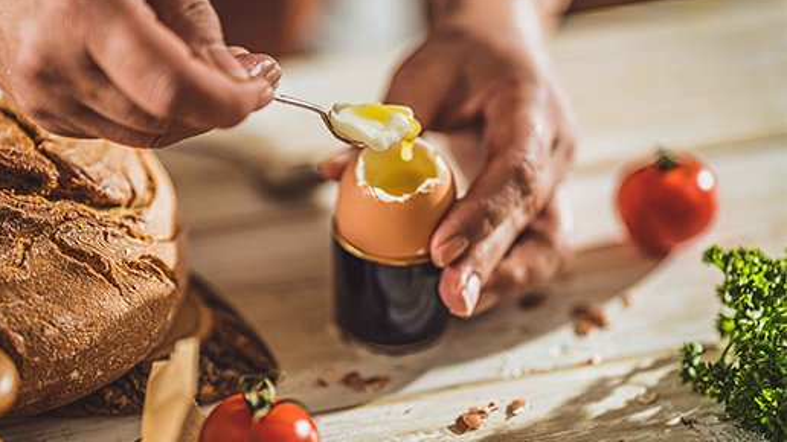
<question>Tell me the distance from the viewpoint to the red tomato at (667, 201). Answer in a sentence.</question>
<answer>The red tomato at (667, 201) is at a depth of 27.6 inches.</answer>
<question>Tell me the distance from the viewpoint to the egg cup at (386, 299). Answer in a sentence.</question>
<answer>The egg cup at (386, 299) is at a depth of 25.3 inches.</answer>
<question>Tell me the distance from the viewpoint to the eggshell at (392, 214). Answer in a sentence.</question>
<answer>The eggshell at (392, 214) is at a depth of 24.2 inches.</answer>
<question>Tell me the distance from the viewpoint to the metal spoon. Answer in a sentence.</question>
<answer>The metal spoon is at a depth of 23.6 inches.</answer>
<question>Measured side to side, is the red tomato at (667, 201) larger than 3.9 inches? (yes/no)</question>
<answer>no</answer>
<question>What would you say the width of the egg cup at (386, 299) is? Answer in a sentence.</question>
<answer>Width-wise, the egg cup at (386, 299) comes in at 2.0 inches.</answer>
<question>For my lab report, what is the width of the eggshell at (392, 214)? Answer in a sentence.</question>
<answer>The real-world width of the eggshell at (392, 214) is close to 1.7 inches.</answer>
